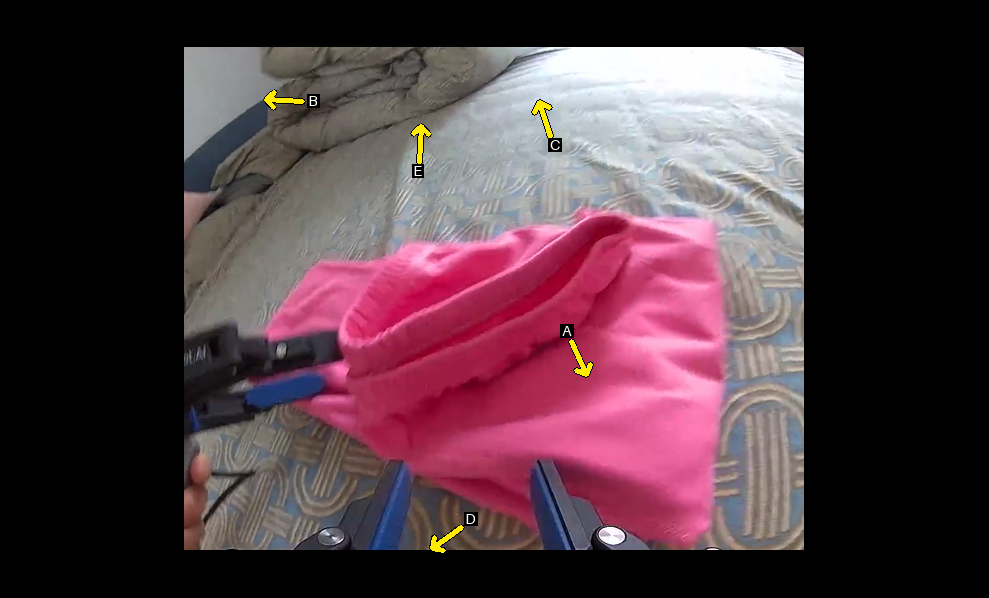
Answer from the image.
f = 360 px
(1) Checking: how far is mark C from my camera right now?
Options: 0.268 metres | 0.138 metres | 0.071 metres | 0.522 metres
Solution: 0.522 metres
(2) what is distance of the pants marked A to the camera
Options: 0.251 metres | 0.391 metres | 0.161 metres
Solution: 0.161 metres
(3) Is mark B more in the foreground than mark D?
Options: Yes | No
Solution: No
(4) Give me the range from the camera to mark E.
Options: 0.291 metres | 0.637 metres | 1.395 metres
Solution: 0.637 metres
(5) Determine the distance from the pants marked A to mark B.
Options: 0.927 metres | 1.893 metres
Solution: 1.893 metres
